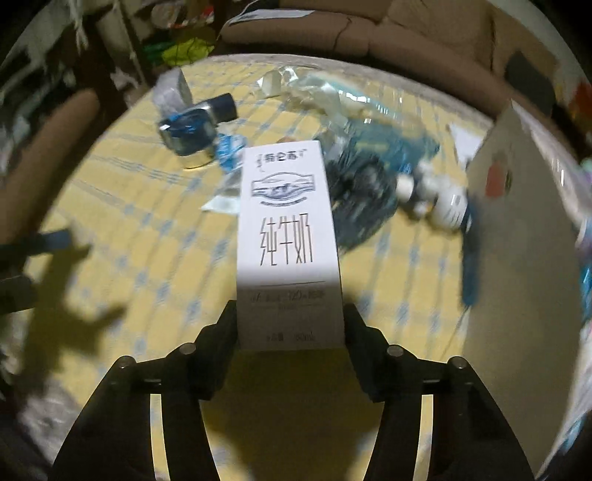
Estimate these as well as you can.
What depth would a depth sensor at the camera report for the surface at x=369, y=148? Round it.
about 17 centimetres

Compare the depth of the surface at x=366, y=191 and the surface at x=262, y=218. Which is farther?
the surface at x=366, y=191

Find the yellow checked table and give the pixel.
x=122, y=237

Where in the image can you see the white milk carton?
x=287, y=237

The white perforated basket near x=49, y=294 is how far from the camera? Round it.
There isn't a white perforated basket in this view.

